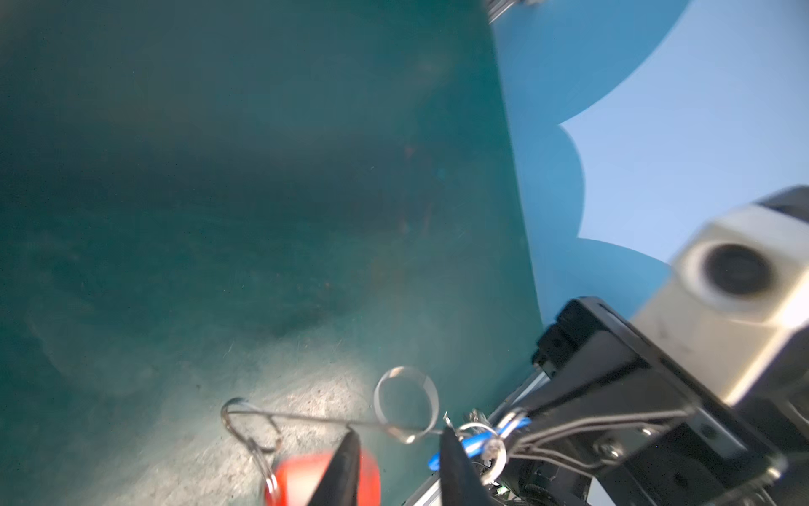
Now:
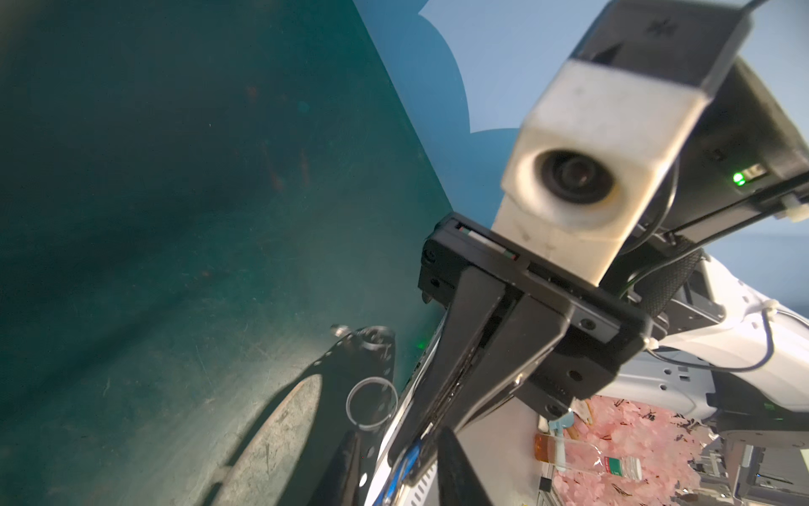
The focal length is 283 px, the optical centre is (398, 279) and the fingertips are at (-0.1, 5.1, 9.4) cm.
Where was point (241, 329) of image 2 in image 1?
[335, 342]
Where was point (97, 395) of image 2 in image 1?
[220, 354]
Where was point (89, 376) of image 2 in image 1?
[220, 336]
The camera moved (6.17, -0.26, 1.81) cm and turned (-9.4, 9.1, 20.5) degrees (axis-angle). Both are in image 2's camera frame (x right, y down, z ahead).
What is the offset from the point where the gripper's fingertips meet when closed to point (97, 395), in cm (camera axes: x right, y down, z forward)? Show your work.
In image 1: (220, 354)
Lens distortion: small
Corrected for the turn = (220, 354) rotated by (9.4, -9.1, -20.5) degrees = (196, 381)
Shift in x = 196 − 97 = 99 px
Pixels from centre = 196 − 398 = -202 px
Depth = (focal length × move right − pixels from centre × move ahead) ÷ shift = (283 × 6.17 − (-202) × 1.81) ÷ 99 = (1746.11 − (-365.62)) ÷ 99 = 2111.73 ÷ 99 = 21.3 cm
Right of the camera ≈ -22.8 cm
Down from the camera ≈ 8.0 cm
From the fingertips = (right, down, depth) − fingertips = (-22.8, 8.0, 21.3) − (-0.1, 5.1, 9.4) = (-22.7, 2.9, 11.9) cm
Between the fingers? no
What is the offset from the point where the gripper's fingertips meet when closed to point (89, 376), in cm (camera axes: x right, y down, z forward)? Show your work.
In image 1: (220, 336)
Lens distortion: small
Corrected for the turn = (220, 336) rotated by (9.4, -9.1, -20.5) degrees = (187, 364)
Shift in x = 187 − 89 = 98 px
Pixels from centre = 187 − 398 = -211 px
Depth = (focal length × move right − pixels from centre × move ahead) ÷ shift = (283 × 6.17 − (-211) × 1.81) ÷ 98 = (1746.11 − (-381.91)) ÷ 98 = 2128.02 ÷ 98 = 21.7 cm
Right of the camera ≈ -23.9 cm
Down from the camera ≈ 6.8 cm
From the fingertips = (right, down, depth) − fingertips = (-23.9, 6.8, 21.7) − (-0.1, 5.1, 9.4) = (-23.8, 1.7, 12.3) cm
Between the fingers? no
